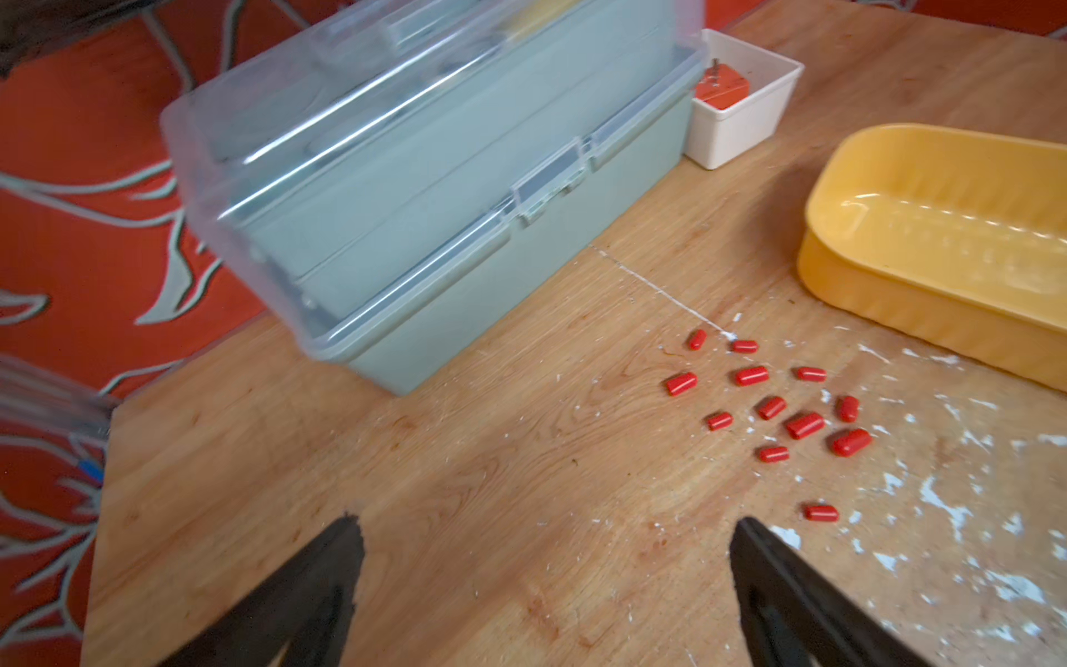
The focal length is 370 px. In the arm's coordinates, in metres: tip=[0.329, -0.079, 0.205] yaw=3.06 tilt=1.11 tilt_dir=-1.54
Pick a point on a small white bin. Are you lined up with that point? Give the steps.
Small white bin: pixel (724, 133)
Going straight down, the gripper lands at: (602, 583)
Offset right in the picture ≈ 0.166 m
Offset up in the picture ≈ 0.361 m
Picture right, in the arm's axes = (cos(yaw), sin(yaw)) = (cos(3.06), sin(3.06)) = (-0.997, 0.082)
Picture up, in the arm's axes = (-sin(yaw), cos(yaw)) = (-0.082, -0.997)
Move = offset right · picture right + offset up · picture up = 0.166 · (-0.997, 0.082) + 0.361 · (-0.082, -0.997) = (-0.195, -0.346) m
Target = tip + move = (0.329, -0.079) + (-0.195, -0.346) = (0.134, -0.425) m
Length of the move = √((-0.195)² + (-0.346)²) = 0.397 m
Lined up (within 0.02 m)? 0.397 ≥ 0.02, so no
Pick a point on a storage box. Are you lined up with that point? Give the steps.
Storage box: pixel (405, 163)
Going straight down, the gripper lands at: (602, 583)
Offset right in the picture ≈ -0.091 m
Offset up in the picture ≈ 0.203 m
Picture right, in the arm's axes = (cos(yaw), sin(yaw)) = (cos(3.06), sin(3.06)) = (-0.997, 0.082)
Picture up, in the arm's axes = (-sin(yaw), cos(yaw)) = (-0.082, -0.997)
Move = offset right · picture right + offset up · picture up = -0.091 · (-0.997, 0.082) + 0.203 · (-0.082, -0.997) = (0.074, -0.210) m
Target = tip + move = (0.329, -0.079) + (0.074, -0.210) = (0.403, -0.289) m
Length of the move = √(0.074² + (-0.210)²) = 0.223 m
Lined up (within 0.02 m)? 0.223 ≥ 0.02, so no
